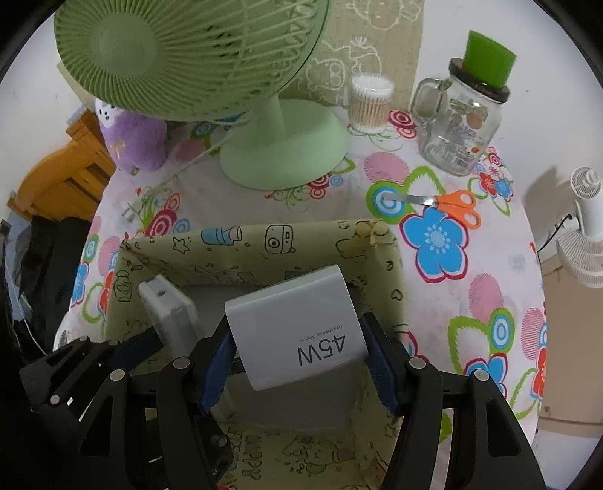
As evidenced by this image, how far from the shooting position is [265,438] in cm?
13.5

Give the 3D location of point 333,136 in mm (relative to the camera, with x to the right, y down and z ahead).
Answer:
(42, -151, 258)

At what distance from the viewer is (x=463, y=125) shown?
0.169 metres

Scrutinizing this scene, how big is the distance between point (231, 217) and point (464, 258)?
0.857 ft

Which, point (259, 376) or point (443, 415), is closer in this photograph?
point (259, 376)

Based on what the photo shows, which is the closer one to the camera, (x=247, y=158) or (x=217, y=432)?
(x=217, y=432)

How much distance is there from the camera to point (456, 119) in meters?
0.170

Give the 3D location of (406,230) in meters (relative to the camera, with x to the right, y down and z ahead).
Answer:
(0.110, -0.028, 0.221)

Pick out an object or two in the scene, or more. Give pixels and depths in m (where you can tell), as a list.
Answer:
- flowered tablecloth (471, 302): 0.186 m
- box (264, 241): 0.129 m
- green cap (488, 59)
- cotton-swab tub (371, 102): 0.226 m
- green desk fan (283, 151): 0.253 m

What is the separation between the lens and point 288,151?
252 millimetres

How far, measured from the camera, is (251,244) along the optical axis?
0.433ft

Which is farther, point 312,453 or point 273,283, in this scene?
point 273,283

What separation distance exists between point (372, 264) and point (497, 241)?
207 mm

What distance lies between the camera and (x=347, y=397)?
16.7cm

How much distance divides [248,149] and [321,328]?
0.245 m

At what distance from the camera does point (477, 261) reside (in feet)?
0.653

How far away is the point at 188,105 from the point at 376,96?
0.693 feet

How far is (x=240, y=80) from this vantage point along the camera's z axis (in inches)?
4.16
